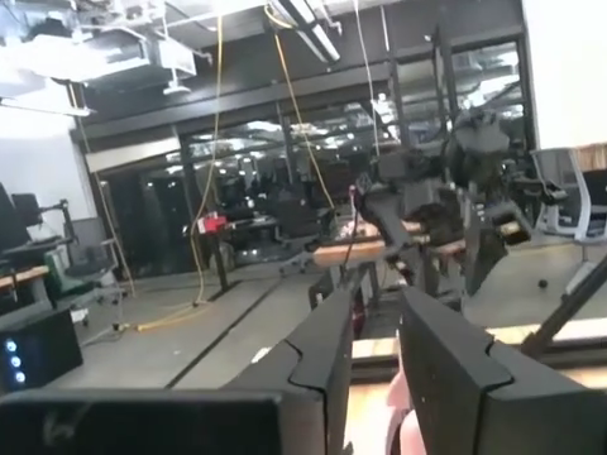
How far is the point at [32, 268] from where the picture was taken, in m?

3.91

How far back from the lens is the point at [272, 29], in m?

4.64

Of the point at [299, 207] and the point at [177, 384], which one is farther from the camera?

point at [299, 207]

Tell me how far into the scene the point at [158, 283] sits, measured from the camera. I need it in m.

5.42

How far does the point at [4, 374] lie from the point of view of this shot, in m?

3.27

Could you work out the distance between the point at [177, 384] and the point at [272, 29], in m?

3.77

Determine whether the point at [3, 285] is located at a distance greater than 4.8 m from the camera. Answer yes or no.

No

